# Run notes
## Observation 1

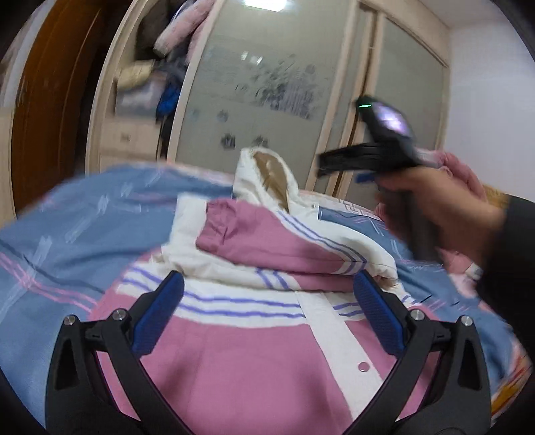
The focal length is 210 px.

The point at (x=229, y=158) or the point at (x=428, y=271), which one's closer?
The point at (x=428, y=271)
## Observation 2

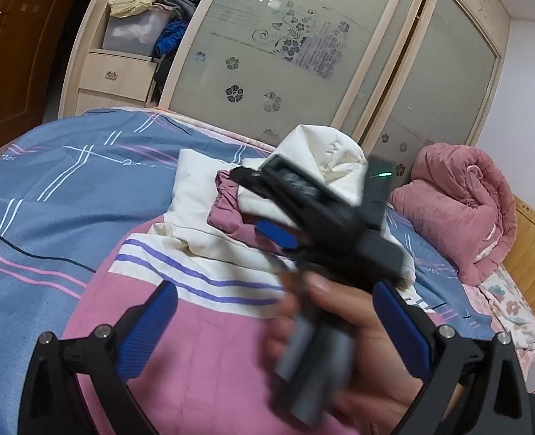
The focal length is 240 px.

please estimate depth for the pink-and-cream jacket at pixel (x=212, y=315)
Around 0.202 m
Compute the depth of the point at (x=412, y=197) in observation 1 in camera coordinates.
Around 0.173 m
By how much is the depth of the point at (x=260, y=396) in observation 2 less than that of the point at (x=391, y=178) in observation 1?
0.045 m
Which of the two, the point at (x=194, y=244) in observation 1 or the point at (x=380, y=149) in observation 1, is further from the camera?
The point at (x=194, y=244) in observation 1
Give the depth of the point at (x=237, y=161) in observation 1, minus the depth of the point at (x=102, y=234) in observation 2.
0.835 m
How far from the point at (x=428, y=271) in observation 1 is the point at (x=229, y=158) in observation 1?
Around 1.030 m
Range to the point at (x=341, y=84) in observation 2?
Around 0.945 m
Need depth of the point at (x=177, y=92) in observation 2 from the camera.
Around 0.882 m
